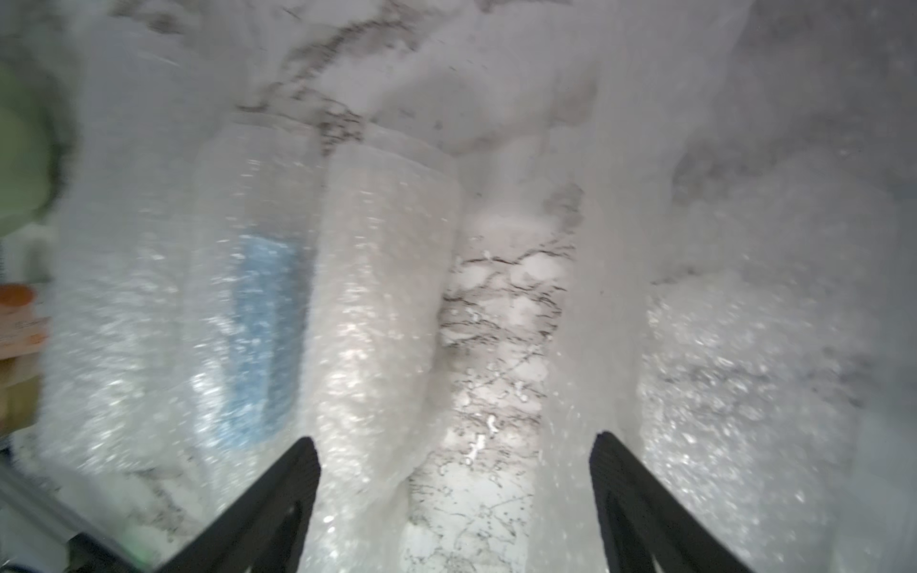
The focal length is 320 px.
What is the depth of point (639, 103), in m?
0.168
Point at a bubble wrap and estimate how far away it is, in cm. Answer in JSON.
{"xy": [393, 199], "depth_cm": 14.5}
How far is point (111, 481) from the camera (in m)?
0.334
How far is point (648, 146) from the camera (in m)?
0.168
